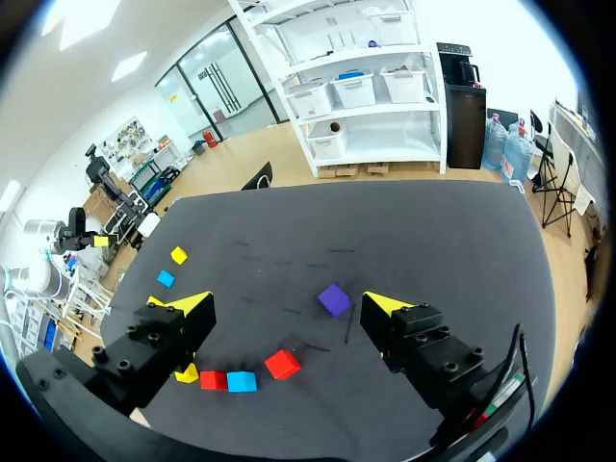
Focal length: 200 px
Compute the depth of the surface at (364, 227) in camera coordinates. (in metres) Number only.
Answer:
0.343
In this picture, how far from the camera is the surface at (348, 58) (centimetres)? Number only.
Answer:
96.4
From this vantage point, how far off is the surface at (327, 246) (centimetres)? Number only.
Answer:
34.7
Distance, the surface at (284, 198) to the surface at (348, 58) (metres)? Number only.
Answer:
1.190
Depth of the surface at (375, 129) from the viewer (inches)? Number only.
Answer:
66.5
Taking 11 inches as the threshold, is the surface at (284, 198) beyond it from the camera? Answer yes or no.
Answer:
yes
